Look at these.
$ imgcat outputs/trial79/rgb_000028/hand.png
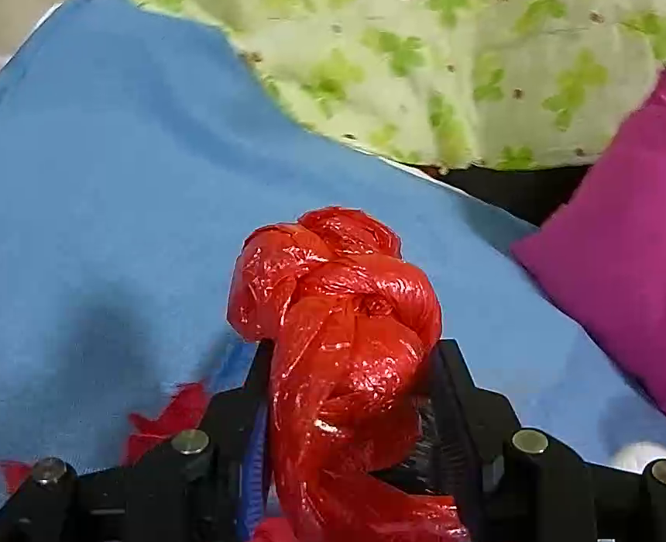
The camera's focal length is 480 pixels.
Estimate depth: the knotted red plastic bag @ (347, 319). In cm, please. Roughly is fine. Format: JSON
{"value_cm": 12}
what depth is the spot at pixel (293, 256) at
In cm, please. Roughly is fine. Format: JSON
{"value_cm": 14}
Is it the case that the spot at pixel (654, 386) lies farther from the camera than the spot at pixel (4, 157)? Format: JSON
{"value": true}
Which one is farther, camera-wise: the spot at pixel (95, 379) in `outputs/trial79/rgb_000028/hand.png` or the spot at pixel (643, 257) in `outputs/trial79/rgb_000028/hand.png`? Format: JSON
{"value": "spot at pixel (643, 257) in `outputs/trial79/rgb_000028/hand.png`"}
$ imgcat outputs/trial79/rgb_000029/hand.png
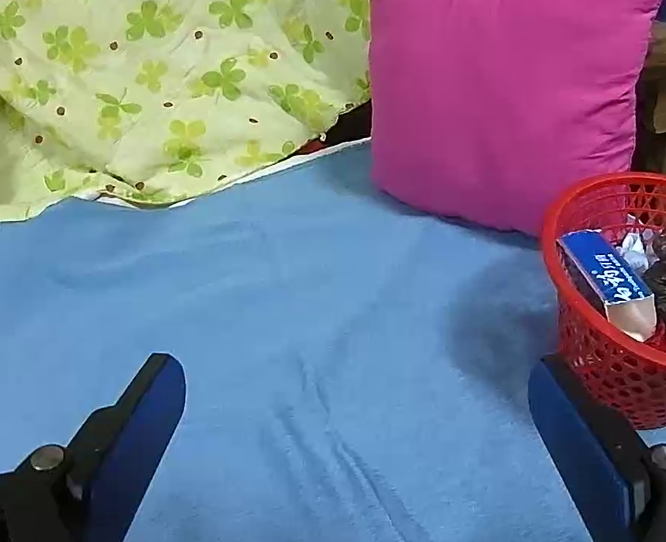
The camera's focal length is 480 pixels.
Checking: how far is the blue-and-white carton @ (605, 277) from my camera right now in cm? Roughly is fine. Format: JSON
{"value_cm": 30}
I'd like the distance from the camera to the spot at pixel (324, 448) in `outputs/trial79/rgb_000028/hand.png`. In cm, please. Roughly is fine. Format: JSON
{"value_cm": 11}
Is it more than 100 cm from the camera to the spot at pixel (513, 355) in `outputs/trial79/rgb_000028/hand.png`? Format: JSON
{"value": false}
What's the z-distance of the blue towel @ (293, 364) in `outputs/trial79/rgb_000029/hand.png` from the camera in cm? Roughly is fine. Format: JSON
{"value_cm": 47}
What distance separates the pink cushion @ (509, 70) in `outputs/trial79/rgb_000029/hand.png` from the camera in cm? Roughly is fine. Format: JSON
{"value_cm": 44}
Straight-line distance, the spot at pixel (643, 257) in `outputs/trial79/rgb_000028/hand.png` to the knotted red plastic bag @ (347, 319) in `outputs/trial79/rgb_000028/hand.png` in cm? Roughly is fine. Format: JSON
{"value_cm": 53}
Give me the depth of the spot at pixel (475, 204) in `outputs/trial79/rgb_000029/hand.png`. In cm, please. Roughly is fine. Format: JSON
{"value_cm": 55}
